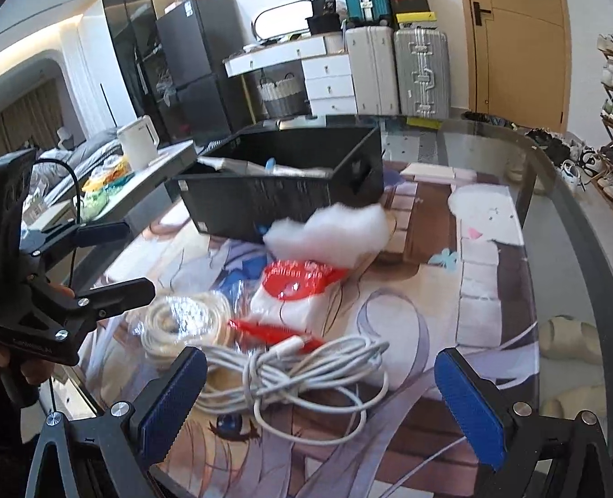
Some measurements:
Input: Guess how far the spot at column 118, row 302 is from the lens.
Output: 13.5 cm, roughly.
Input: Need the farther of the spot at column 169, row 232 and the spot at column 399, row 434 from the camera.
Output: I think the spot at column 169, row 232.
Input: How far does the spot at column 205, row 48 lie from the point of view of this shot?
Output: The depth is 170.5 cm.
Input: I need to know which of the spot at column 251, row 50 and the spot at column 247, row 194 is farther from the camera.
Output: The spot at column 251, row 50, by depth.
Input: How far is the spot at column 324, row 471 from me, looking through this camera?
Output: Estimated at 10.6 cm.
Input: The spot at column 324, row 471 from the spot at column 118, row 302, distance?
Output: That's roughly 14.8 cm.
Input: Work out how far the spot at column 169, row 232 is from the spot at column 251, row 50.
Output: That's roughly 203.7 cm.
